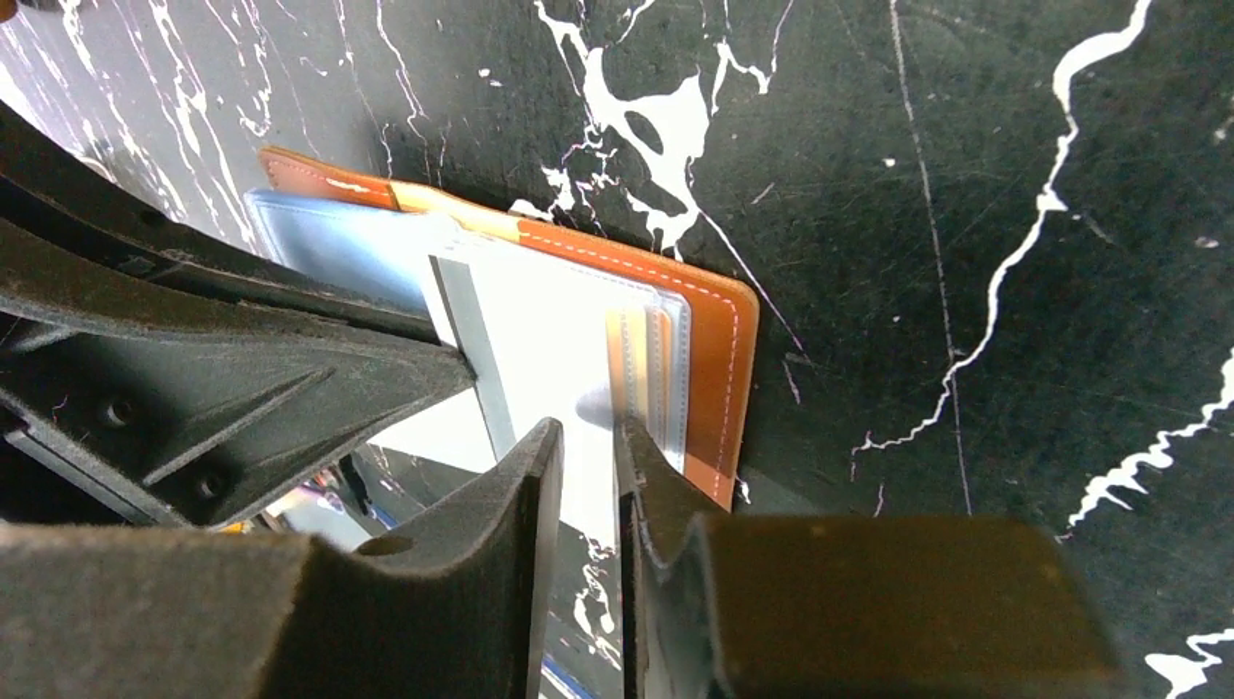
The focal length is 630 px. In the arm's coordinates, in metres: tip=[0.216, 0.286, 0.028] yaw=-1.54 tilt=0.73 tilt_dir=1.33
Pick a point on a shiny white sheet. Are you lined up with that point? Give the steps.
Shiny white sheet: pixel (546, 328)
Going straight down, the gripper lands at: (606, 412)
Gap right in the picture ~ -0.015 m
Gap up in the picture ~ 0.019 m
Picture right, in the arm's axes = (cos(yaw), sin(yaw)) = (cos(-1.54), sin(-1.54)) = (0.031, -1.000)
Picture up, in the arm's axes = (-sin(yaw), cos(yaw)) = (1.000, 0.031)
Move = gap right * picture right + gap up * picture up = -0.015 * (0.031, -1.000) + 0.019 * (1.000, 0.031) = (0.019, 0.016) m
Target = tip + move = (0.216, 0.286) + (0.019, 0.016) = (0.235, 0.302) m
Length of the move = sqrt(0.019**2 + 0.016**2) = 0.025 m
Lined up (within 0.02 m)? 0.025 >= 0.02, so no
